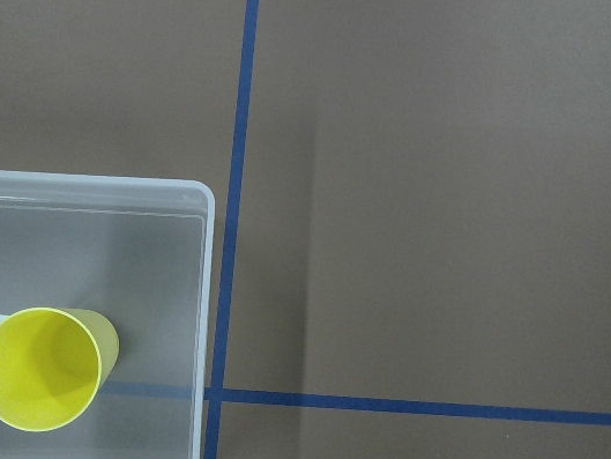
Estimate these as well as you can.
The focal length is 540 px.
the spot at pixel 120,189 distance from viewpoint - 16.2 inches.
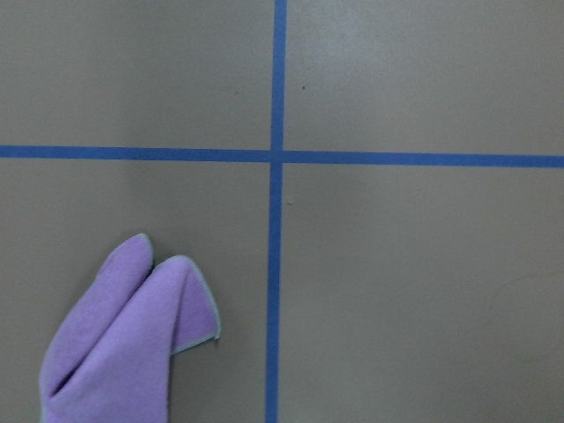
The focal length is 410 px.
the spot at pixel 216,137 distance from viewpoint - 13.0 inches.
